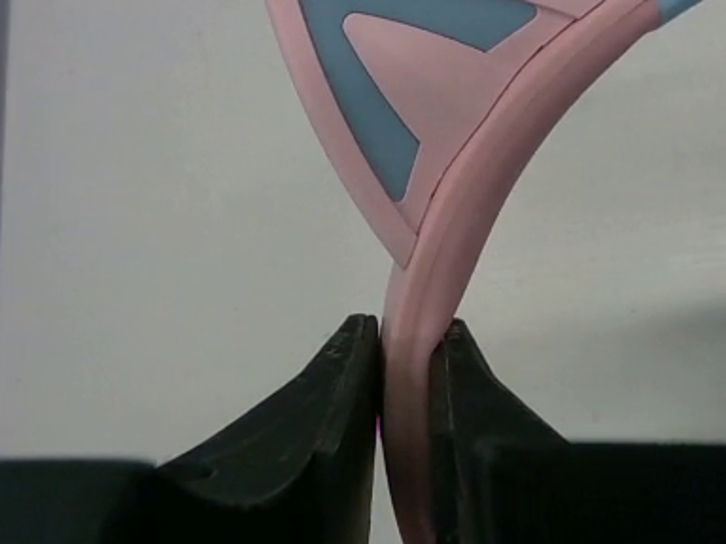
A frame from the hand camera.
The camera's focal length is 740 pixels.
Question: Camera-to-cat ear at (401, 72) range? No need to be exact.
Answer: It's about 0.12 m away.

Question: Along the viewing direction, how far away is the surface at (220, 312)? No need to be exact.
Answer: Close to 0.47 m.

Question: Looking at this photo, is the pink headband at (479, 195) farther from the camera than the surface at (556, 299)?
Answer: No

Question: I want to know how far the surface at (556, 299) is from the cat ear at (401, 72). No need to be exact.
Answer: It's about 0.28 m.

Question: Is it more than 0.07 m from the camera to the surface at (316, 399)?
Answer: Yes

Question: Please identify which of the surface at (69, 359) and the surface at (503, 374) is nearest the camera.
Answer: The surface at (503, 374) is closer.

Question: How much is the distance from the pink headband at (479, 195) to the surface at (224, 314)? No need to be exact.
Answer: They're about 0.36 m apart.

